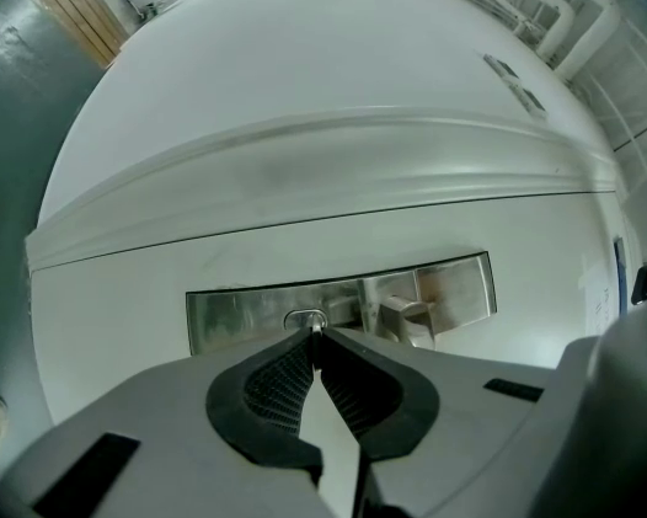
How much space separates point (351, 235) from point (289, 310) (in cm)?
8.7

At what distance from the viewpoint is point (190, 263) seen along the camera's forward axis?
169mm

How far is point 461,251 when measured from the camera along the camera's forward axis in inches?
6.58

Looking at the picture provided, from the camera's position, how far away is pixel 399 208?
176mm

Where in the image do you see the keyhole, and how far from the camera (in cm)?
(292, 319), 15.8 cm

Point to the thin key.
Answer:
(315, 322)

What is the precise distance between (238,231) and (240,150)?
0.085 m

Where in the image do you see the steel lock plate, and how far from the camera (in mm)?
[235,318], 160 mm

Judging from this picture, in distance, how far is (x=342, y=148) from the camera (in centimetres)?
16.4

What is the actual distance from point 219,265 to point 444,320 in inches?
8.72

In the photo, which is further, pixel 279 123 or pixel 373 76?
pixel 373 76

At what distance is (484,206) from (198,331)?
1.117ft

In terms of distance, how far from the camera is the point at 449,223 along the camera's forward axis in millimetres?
173

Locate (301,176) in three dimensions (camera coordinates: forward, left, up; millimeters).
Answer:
(167, 20, 79)

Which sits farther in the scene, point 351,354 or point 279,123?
point 279,123

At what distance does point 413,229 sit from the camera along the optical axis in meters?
0.171

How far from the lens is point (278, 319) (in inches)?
6.24

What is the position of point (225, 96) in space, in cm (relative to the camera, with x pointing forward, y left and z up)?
(18.5, 13.7, 22.6)

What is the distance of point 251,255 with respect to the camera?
0.168m
